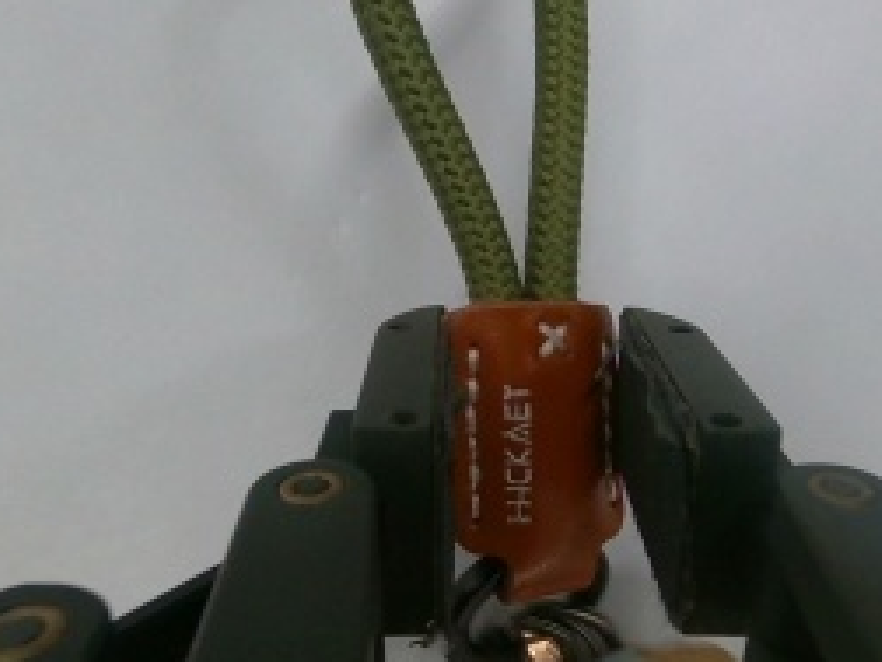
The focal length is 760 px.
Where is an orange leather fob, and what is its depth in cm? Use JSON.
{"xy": [533, 481], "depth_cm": 9.6}
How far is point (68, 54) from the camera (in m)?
0.122
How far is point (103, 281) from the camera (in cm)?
12.2
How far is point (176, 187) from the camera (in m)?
0.123
